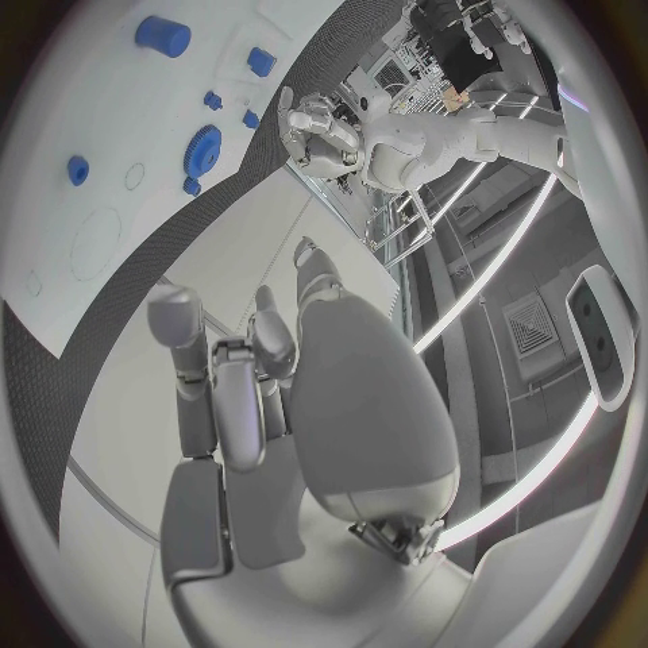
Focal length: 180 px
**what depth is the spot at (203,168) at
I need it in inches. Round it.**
7 inches

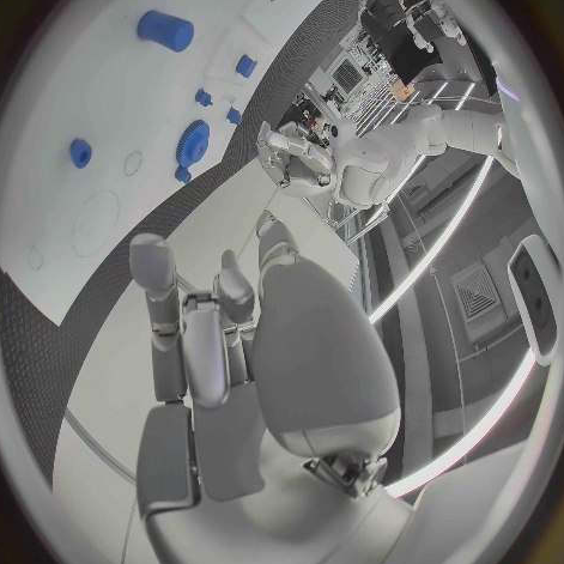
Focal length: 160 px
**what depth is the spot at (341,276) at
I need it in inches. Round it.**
62 inches

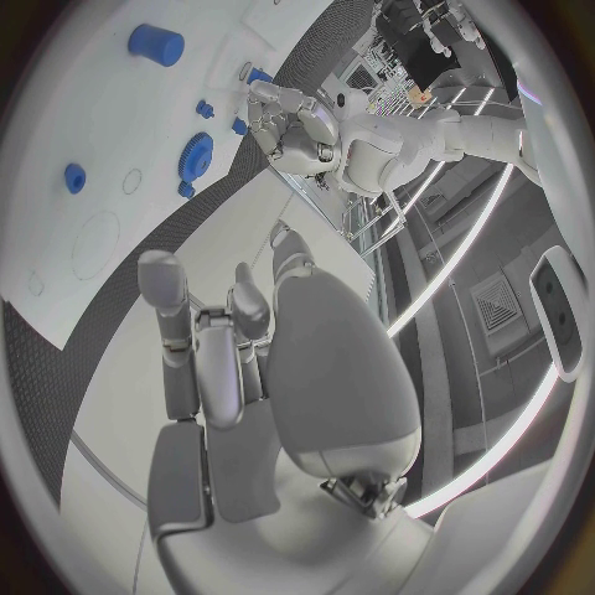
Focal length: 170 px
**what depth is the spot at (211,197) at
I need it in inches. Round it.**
14 inches

